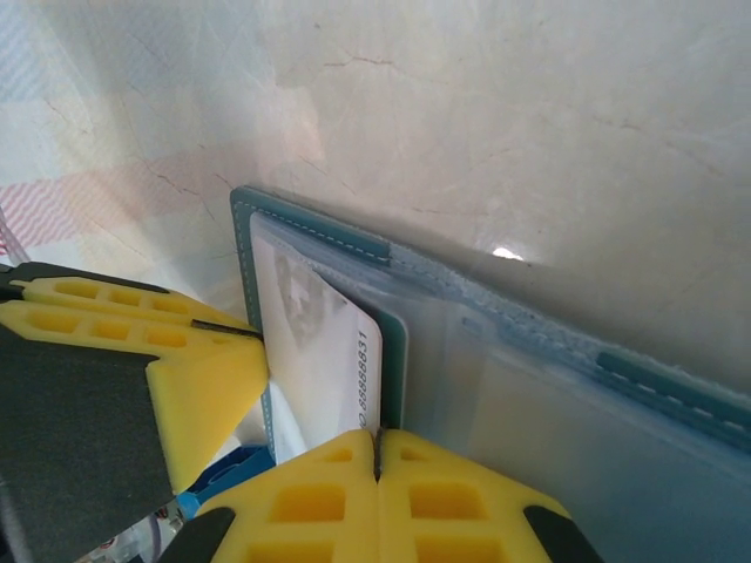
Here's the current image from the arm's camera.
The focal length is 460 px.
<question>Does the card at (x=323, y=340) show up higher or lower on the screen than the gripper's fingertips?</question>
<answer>Higher</answer>
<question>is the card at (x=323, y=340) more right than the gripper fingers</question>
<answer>No</answer>
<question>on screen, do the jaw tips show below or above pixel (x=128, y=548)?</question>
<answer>Above</answer>
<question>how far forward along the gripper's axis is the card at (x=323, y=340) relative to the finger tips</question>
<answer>Roughly 1.8 centimetres</answer>
